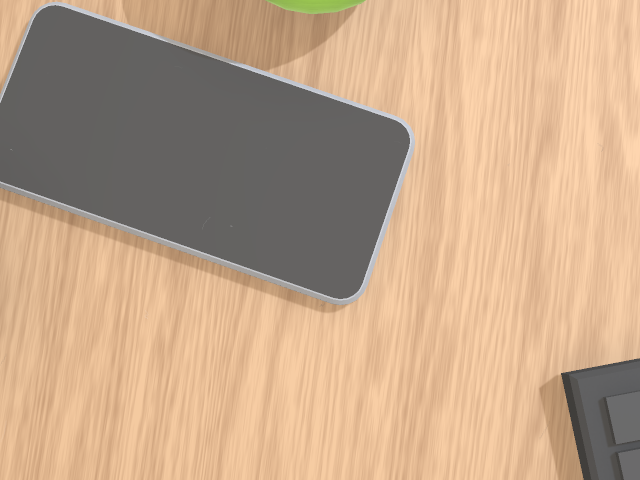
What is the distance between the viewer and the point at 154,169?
1.019ft

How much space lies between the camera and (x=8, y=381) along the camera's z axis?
12.24 inches

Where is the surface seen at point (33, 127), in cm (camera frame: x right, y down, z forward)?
(-10.5, -4.1, 31.2)

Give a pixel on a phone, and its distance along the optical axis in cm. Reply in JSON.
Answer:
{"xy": [200, 152], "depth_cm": 31.1}

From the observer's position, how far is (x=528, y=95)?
1.057ft

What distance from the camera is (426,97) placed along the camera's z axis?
32.2 centimetres

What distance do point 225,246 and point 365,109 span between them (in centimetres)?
7.2

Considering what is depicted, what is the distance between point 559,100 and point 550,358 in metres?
0.10

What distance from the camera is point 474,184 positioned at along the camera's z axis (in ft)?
1.05

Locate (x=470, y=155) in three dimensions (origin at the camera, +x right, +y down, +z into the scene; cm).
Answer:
(5.6, -3.2, 32.0)

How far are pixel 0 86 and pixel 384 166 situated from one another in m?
0.15

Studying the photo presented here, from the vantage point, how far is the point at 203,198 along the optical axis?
310 mm

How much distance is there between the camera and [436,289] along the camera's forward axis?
0.32 meters

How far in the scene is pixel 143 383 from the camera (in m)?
0.31

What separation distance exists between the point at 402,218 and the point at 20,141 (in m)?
0.14
